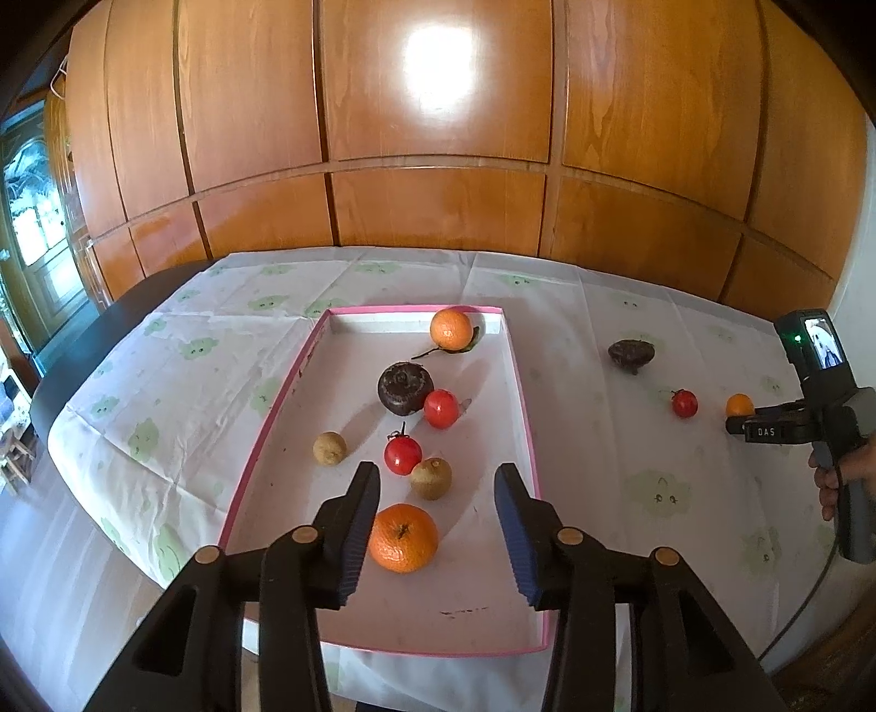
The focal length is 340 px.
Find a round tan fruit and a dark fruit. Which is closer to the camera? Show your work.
Round tan fruit: pixel (430, 478), depth ≈ 19.9 cm
Dark fruit: pixel (405, 384), depth ≈ 25.8 cm
Depths: 19.9 < 25.8
Closer to the camera: round tan fruit
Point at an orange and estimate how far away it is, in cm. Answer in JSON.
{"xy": [403, 542], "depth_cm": 15.8}
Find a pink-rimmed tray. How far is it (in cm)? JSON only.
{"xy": [464, 604], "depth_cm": 16.0}
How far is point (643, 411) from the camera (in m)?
0.272
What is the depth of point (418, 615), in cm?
15.6
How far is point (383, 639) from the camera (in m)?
0.144
